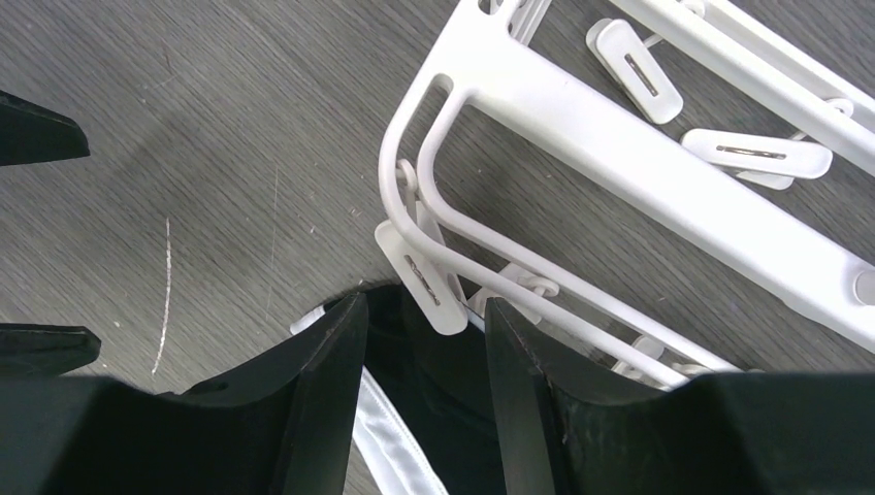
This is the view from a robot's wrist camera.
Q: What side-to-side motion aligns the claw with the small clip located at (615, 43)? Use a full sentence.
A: Laterally, the small clip located at (615, 43) lies away from the gripper tips by 3.1 inches right.
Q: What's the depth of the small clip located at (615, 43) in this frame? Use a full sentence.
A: Seen from the camera, the small clip located at (615, 43) lies at a depth of 7.1 inches.
